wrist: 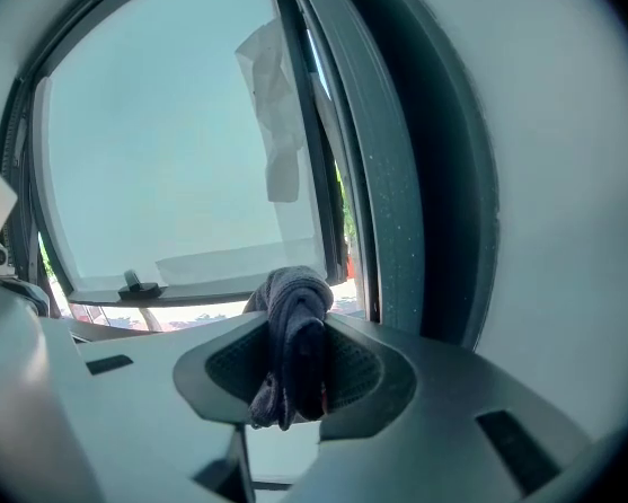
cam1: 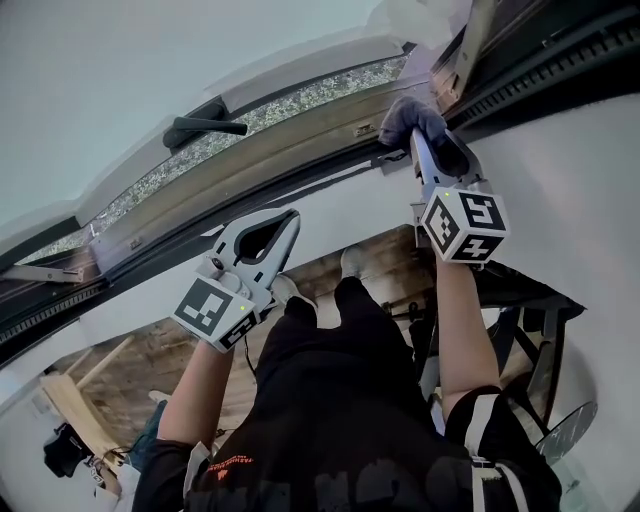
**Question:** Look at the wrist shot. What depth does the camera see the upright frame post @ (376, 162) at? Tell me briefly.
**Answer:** The range from the camera to the upright frame post @ (376, 162) is 0.074 m.

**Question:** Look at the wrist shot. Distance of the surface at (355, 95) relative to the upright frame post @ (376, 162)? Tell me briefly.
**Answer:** The distance separating the upright frame post @ (376, 162) and the surface at (355, 95) is roughly 0.037 m.

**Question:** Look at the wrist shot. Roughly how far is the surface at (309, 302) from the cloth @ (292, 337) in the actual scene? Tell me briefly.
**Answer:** The vector from the surface at (309, 302) to the cloth @ (292, 337) has a length of 0.019 m.

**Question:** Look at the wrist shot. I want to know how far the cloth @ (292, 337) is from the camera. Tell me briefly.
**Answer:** The cloth @ (292, 337) lies at roughly 0.079 m from the camera.

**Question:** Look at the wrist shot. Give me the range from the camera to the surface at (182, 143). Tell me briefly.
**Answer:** The camera sees the surface at (182, 143) at a depth of 0.192 m.

